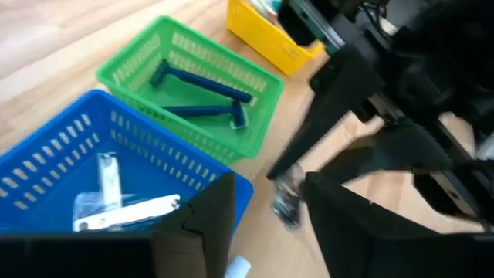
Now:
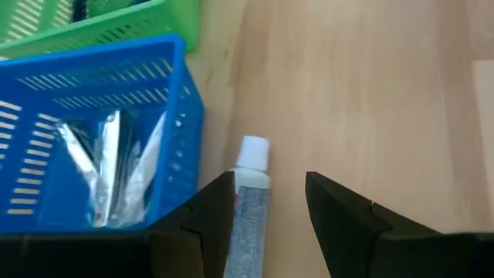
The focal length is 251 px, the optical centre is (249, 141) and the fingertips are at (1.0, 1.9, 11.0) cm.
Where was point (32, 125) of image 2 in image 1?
[84, 139]
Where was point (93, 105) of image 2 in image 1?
[130, 148]
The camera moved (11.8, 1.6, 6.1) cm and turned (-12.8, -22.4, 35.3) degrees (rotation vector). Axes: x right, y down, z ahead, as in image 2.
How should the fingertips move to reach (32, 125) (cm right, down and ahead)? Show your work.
Match in image 1: (84, 139)
Lens distortion: small
Corrected for the turn = (84, 139) rotated by (12.8, 22.4, -35.3) degrees = (205, 144)
Shift in x = 205 − 32 = 173 px
Pixels from centre = 205 − 249 = -44 px
Depth = (focal length × move right − pixels from centre × move ahead) ÷ shift = (251 × 11.8 − (-44) × 6.1) ÷ 173 = (2961.8 − (-268.4)) ÷ 173 = 3230.2 ÷ 173 = 18.7 cm
Right of the camera ≈ -16.4 cm
Down from the camera ≈ -1.2 cm
Offset = (right, down, depth) − fingertips = (-16.4, -1.2, 18.7) − (1.0, 1.9, 11.0) = (-17.4, -3.1, 7.7) cm
Is that point where the fingertips would close? no
